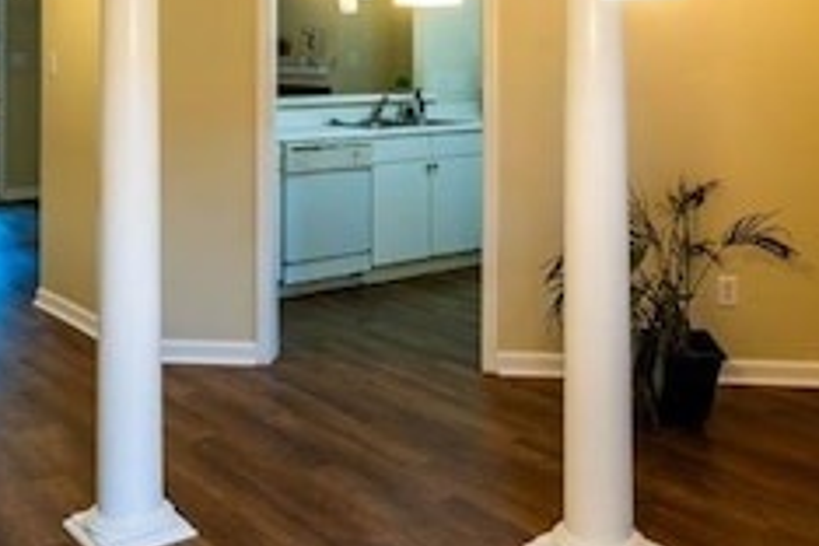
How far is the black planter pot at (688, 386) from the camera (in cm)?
367.8
